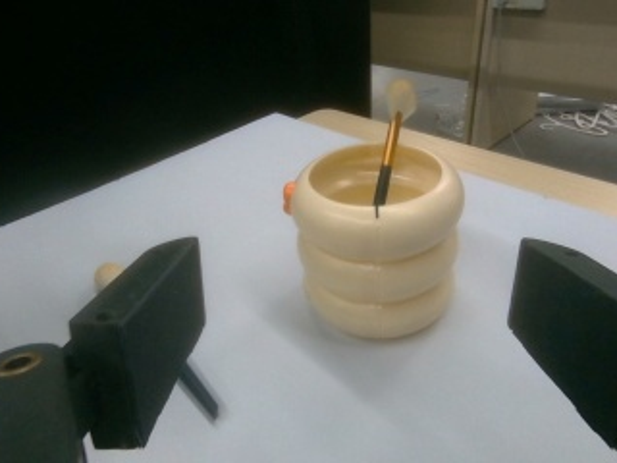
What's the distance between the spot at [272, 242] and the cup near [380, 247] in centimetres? I get 16.4 cm.
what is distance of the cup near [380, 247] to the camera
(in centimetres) Roughly 21.7 cm.
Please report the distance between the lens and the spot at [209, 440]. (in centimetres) About 22.7 cm from the camera.
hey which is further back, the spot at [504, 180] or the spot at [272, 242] The spot at [504, 180], I'd say.
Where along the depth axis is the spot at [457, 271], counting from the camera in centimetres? About 31.1 cm from the camera.
